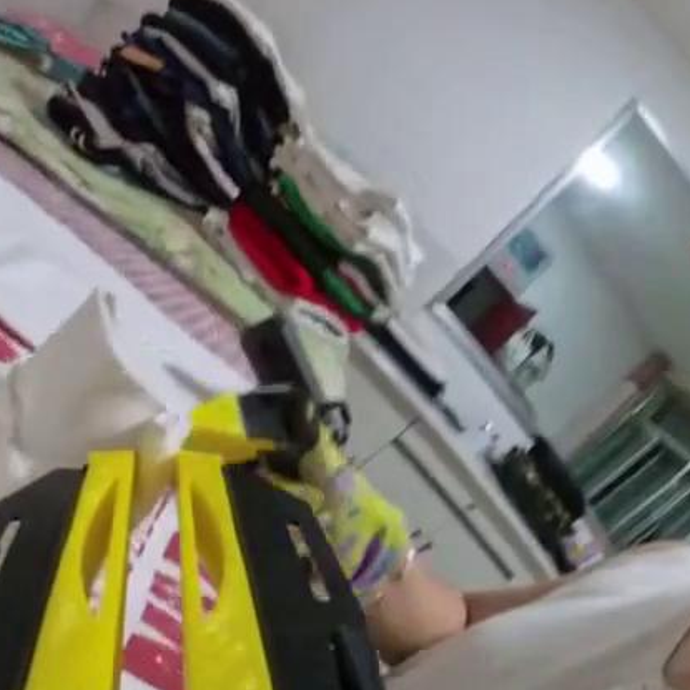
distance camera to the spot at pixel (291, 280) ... 804 mm.
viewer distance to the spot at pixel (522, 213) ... 2013 mm.
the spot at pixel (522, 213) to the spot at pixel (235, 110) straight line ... 1465 mm.
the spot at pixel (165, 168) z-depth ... 871 mm.
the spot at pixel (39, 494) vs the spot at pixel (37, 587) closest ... The spot at pixel (37, 587).
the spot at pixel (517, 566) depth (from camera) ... 2037 mm.
